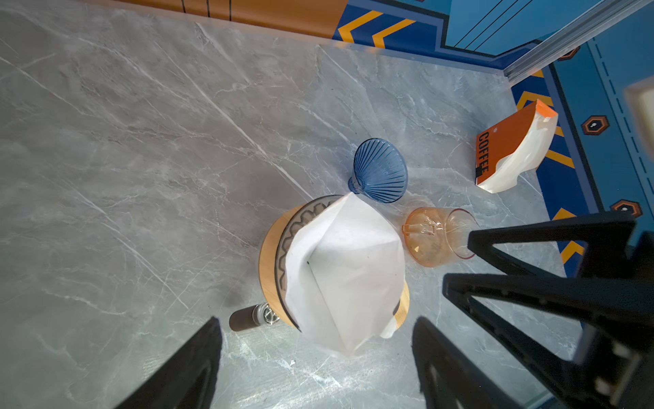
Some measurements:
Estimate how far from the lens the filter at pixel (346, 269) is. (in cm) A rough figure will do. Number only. 22
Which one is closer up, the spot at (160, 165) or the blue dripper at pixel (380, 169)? spot at (160, 165)
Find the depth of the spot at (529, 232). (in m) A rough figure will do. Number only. 0.15
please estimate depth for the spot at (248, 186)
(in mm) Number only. 349
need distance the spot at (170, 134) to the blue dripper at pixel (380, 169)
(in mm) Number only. 324
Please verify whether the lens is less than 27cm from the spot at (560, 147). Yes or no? No.
